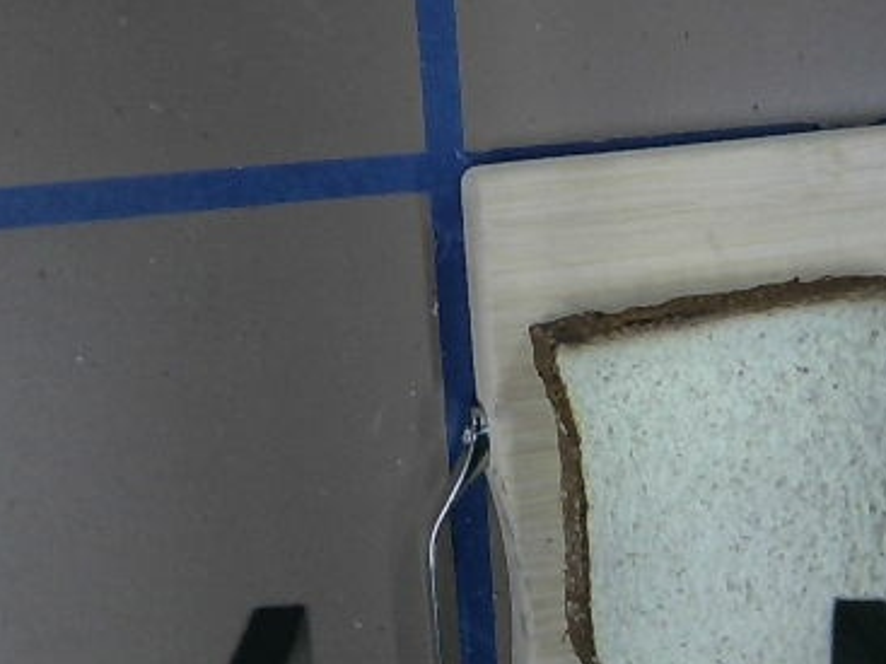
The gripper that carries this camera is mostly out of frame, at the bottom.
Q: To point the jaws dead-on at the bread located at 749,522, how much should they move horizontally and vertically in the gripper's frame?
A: 0.058 m to the right; 0.028 m down
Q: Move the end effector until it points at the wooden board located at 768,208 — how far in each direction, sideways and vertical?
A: 0.063 m to the right; 0.055 m up
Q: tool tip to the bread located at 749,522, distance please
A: 0.148 m
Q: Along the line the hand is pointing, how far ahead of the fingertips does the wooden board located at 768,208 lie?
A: 0.143 m
